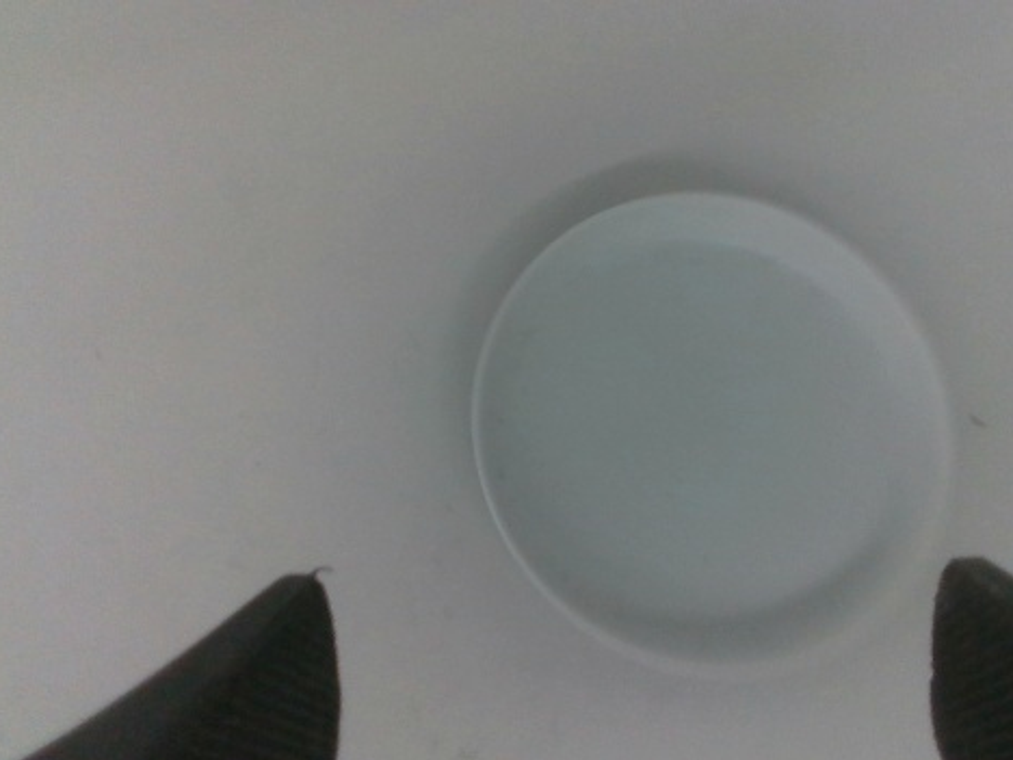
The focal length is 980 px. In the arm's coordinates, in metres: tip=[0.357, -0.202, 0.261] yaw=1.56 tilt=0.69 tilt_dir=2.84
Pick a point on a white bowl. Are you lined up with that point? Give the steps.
White bowl: at (713, 423)
Where the gripper would land if lowered vertically: (468, 662)
Offset right in the picture ≈ 0.095 m
Offset up in the picture ≈ 0.087 m
Picture right, in the arm's axes = (cos(yaw), sin(yaw)) = (cos(1.56), sin(1.56)) = (0.011, 1.000)
Picture up, in the arm's axes = (-sin(yaw), cos(yaw)) = (-1.000, 0.011)
Move = offset right · picture right + offset up · picture up = 0.095 · (0.011, 1.000) + 0.087 · (-1.000, 0.011) = (-0.086, 0.096) m
Goal = tip + move = (0.357, -0.202) + (-0.086, 0.096) = (0.271, -0.106) m
Length of the move = √((-0.086)² + 0.096²) = 0.129 m
Lined up (within 0.02 m)? 0.129 ≥ 0.02, so no
